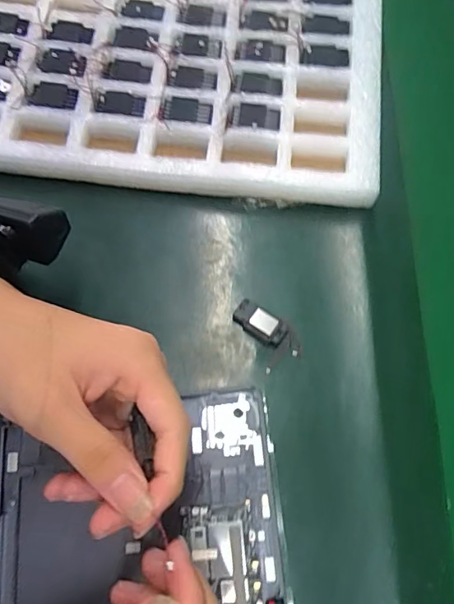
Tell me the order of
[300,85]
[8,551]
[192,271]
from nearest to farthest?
[8,551], [192,271], [300,85]

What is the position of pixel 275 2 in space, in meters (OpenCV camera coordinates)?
(0.042, -0.261, 0.427)

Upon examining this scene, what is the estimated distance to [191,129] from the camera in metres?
0.384

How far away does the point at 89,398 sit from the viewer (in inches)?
8.90

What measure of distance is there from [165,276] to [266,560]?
0.204 metres

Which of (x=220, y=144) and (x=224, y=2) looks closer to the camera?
(x=220, y=144)

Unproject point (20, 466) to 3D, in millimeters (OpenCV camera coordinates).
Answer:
(-127, 102, 303)

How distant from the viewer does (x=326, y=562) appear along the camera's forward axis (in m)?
0.312

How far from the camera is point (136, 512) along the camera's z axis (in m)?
0.204

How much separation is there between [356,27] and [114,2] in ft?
0.687

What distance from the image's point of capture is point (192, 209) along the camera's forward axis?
0.388 metres

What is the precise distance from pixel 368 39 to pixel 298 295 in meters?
0.230

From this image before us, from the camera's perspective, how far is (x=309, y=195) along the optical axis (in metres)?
0.370

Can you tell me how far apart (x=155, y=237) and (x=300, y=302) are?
0.401 feet

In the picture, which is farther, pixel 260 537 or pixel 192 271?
pixel 192 271

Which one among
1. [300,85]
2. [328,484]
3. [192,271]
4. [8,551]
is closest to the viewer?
[8,551]

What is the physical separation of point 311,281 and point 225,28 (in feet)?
0.766

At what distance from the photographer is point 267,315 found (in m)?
0.349

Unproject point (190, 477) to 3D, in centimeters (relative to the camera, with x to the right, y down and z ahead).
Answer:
(-2.2, 10.9, 29.8)

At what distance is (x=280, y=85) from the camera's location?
0.408 metres

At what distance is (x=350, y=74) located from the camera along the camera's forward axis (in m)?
0.394

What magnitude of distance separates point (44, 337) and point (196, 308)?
0.489 feet

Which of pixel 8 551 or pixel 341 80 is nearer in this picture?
pixel 8 551
